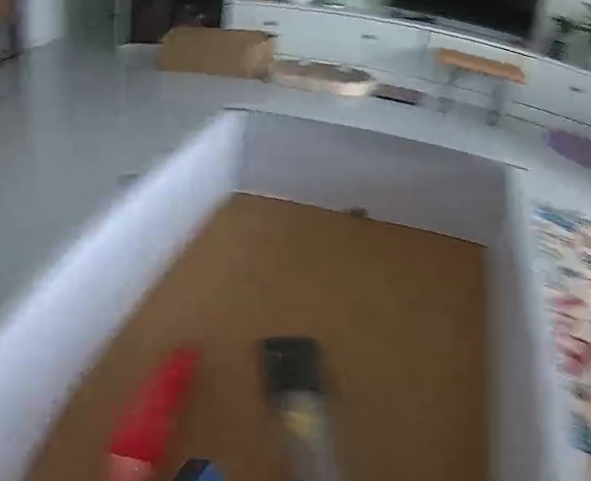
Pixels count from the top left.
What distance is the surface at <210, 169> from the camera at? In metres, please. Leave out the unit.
0.50
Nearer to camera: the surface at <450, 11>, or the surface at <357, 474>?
surface at <357, 474>
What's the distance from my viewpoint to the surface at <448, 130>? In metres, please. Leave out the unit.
2.29
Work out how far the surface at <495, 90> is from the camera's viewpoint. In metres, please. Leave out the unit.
2.53
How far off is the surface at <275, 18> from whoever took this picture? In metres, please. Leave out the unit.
2.82
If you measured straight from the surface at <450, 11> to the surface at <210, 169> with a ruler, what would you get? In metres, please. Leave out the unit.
2.62
